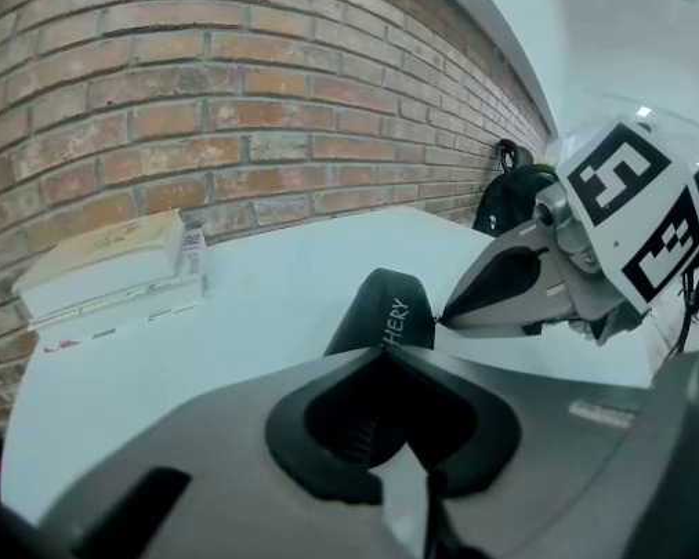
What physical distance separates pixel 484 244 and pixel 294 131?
1.420 ft

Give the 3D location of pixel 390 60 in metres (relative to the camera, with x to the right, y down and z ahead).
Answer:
(0.079, -0.507, 0.320)

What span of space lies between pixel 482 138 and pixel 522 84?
0.640 metres

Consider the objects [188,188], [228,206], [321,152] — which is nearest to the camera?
[188,188]

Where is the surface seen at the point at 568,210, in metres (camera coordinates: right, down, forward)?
(0.138, -0.039, 0.085)

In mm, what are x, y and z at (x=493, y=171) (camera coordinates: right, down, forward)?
(765, -562, 857)

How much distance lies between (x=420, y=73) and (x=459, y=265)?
531 millimetres

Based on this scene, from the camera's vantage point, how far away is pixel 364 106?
1.190 feet

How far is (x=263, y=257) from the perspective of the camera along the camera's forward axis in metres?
0.320

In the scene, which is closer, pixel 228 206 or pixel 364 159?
pixel 228 206

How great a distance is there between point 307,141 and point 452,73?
55.9cm

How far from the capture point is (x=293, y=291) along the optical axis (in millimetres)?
255

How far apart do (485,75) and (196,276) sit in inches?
43.70

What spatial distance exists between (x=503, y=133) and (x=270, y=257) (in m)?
1.256

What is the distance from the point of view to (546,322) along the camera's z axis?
0.100 metres

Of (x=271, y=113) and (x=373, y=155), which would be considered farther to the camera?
(x=373, y=155)

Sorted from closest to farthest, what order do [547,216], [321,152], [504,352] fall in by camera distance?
1. [547,216]
2. [504,352]
3. [321,152]

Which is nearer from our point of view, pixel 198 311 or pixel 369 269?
pixel 198 311

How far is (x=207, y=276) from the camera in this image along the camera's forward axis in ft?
0.891

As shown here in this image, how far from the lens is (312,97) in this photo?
0.304 metres

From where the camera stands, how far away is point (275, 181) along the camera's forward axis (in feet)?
1.178

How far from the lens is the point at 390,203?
551mm

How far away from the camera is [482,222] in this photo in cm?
50.6
